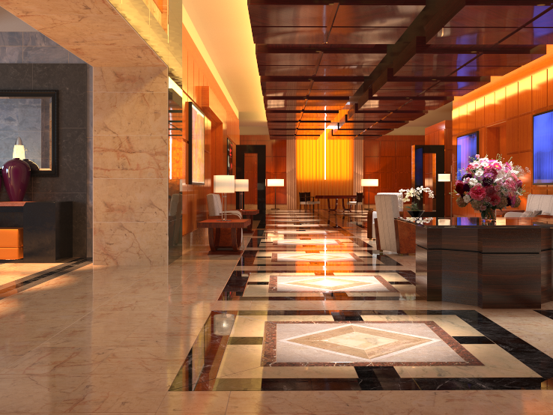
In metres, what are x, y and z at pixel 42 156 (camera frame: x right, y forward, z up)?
(-3.58, 10.19, 0.79)

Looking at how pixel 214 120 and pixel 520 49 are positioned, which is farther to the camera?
pixel 214 120

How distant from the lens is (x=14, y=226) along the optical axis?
10247mm

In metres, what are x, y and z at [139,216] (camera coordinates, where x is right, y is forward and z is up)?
(-1.88, 9.18, -0.13)

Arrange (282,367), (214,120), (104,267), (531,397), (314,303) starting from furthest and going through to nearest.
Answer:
(214,120)
(104,267)
(314,303)
(282,367)
(531,397)

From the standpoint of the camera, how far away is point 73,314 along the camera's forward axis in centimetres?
565

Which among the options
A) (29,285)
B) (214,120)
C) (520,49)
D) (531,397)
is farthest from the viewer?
(214,120)

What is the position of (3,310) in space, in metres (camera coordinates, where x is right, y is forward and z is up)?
(-2.37, 5.84, -0.89)

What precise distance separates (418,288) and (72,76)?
6.42 metres

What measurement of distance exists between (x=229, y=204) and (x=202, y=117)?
8.37m

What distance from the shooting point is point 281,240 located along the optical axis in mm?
13436

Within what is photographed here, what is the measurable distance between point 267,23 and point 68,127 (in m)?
3.57

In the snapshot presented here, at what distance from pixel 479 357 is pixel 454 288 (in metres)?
2.02

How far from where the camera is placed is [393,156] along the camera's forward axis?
1316 inches

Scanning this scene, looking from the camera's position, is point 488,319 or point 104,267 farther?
point 104,267

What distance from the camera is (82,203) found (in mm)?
10233

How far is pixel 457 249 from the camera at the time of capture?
6138 mm

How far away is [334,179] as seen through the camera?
109 feet

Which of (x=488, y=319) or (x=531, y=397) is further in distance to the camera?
(x=488, y=319)

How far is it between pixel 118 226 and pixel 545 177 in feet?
27.8

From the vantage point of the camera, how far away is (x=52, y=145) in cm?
1019

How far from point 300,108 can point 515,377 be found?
15061 millimetres

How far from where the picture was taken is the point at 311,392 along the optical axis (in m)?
3.49
